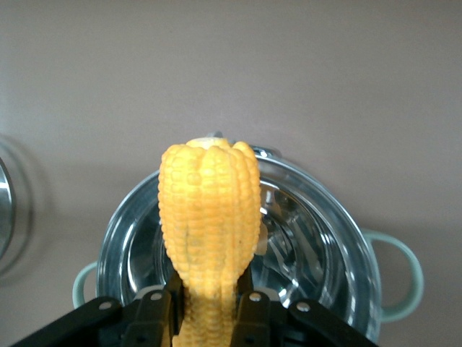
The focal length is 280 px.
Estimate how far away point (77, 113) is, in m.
0.404
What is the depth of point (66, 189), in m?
0.408
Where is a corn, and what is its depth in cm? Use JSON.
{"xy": [209, 176], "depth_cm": 12.1}
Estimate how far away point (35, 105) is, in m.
0.416
